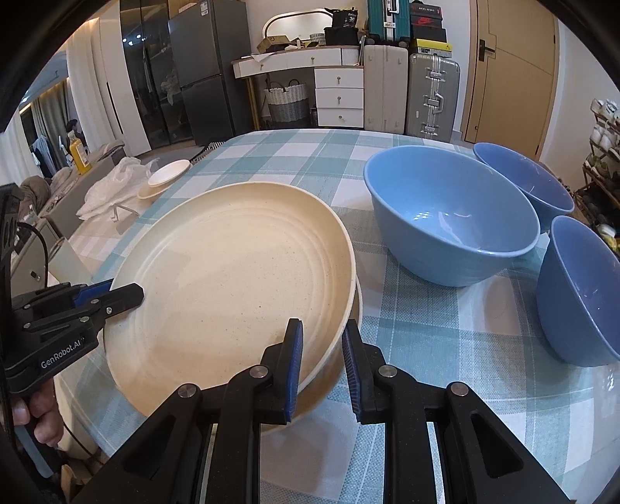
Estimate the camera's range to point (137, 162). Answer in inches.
about 25.8 inches
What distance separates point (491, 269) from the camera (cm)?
about 15.3 centimetres
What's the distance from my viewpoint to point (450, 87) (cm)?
about 117.9 centimetres
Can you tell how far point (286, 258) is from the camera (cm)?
about 17.7 centimetres
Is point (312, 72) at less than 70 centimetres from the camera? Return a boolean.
false
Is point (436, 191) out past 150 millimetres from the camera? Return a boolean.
true
